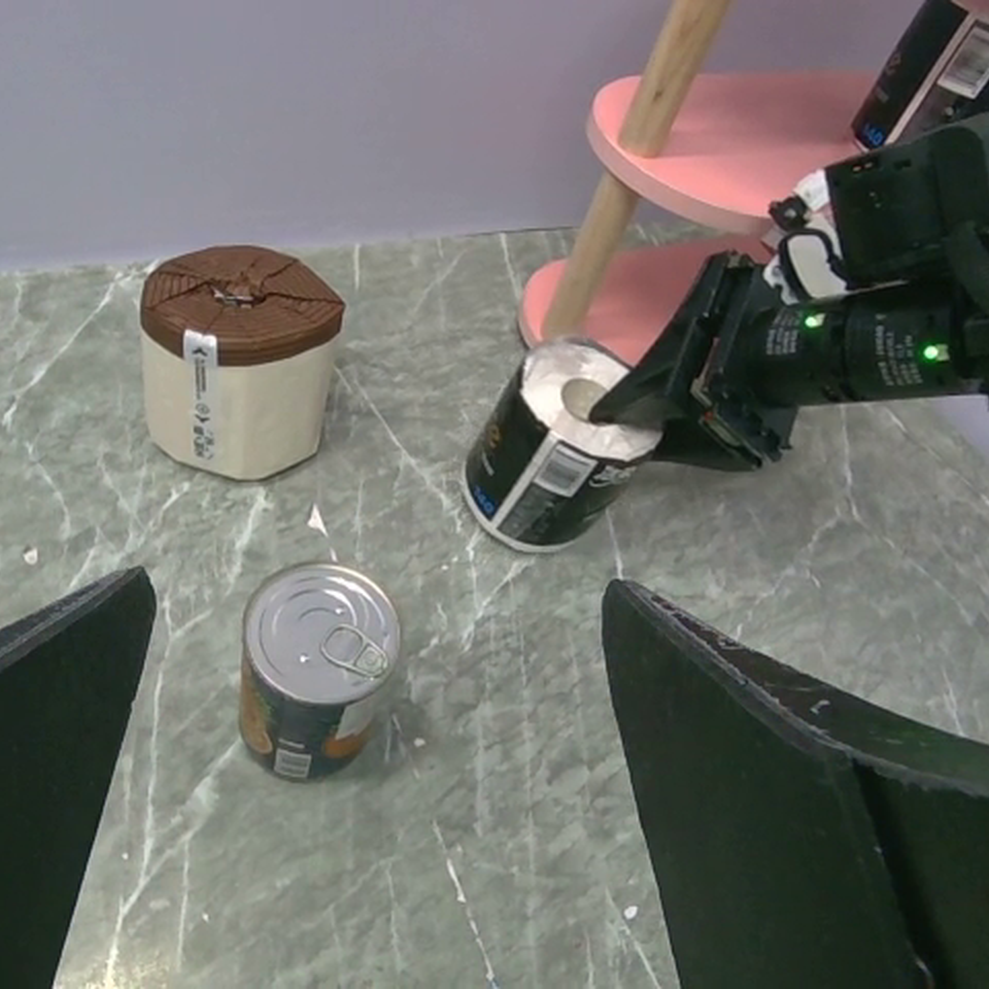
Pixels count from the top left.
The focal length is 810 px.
Would the brown lid at (258, 299) be in the half of this photo touching the neighbouring image if the neighbour went on the right? no
Shifting the gripper to the camera's left: is that moving closer to the brown lid at (258, 299)? yes
If this photo were flipped upside down, would the brown lid at (258, 299) appear below the small metal can at (318, 623)? yes
Using screen coordinates where y increases downward, is the dy needed to move a cursor from the brown lid at (258, 299) to the small metal can at (318, 623) negative or positive? positive
